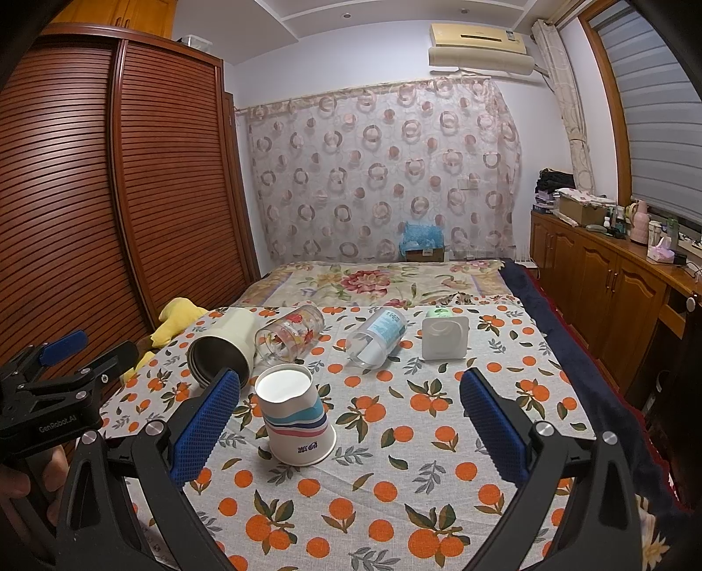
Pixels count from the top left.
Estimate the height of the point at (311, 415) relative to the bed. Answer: 0.059 metres
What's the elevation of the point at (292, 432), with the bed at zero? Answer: 0.048 metres
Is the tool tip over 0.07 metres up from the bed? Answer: Yep
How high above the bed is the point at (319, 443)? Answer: 0.022 metres
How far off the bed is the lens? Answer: 0.233 metres
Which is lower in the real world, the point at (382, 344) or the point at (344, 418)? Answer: The point at (344, 418)
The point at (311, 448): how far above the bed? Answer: 0.021 metres
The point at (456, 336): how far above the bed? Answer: 0.034 metres
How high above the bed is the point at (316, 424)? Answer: 0.047 metres
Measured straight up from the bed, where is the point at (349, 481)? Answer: 0.000 metres
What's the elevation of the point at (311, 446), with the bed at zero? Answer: 0.025 metres
